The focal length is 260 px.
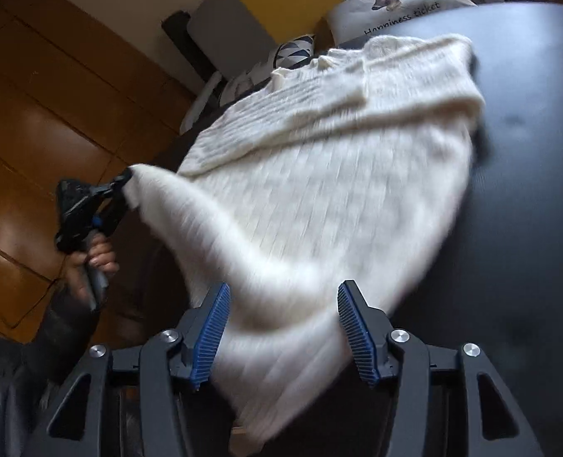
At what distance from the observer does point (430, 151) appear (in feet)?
0.55

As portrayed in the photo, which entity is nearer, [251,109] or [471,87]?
[471,87]

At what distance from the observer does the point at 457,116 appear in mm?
158

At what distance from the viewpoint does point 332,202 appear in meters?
0.21

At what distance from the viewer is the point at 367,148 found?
0.703 ft

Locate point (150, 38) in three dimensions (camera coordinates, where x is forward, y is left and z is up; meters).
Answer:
(1.183, 0.875, 1.252)

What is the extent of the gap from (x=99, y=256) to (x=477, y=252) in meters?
0.44

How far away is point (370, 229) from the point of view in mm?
177

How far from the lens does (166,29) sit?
1017 mm

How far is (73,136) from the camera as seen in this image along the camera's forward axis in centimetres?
99.4

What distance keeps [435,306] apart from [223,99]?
1.10m

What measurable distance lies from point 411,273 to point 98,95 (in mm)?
1718

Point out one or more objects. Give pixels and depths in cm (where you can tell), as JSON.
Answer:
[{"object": "cream sweater", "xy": [328, 176], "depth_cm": 23.0}, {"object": "dark table", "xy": [544, 193]}]

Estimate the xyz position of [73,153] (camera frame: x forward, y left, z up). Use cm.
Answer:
(100.4, 112.6, 39.8)

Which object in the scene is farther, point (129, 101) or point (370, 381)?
point (129, 101)

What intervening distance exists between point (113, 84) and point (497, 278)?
1.82 m

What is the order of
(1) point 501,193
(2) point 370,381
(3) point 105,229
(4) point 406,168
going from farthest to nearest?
(3) point 105,229 → (4) point 406,168 → (1) point 501,193 → (2) point 370,381

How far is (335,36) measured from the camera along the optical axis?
26.50 inches
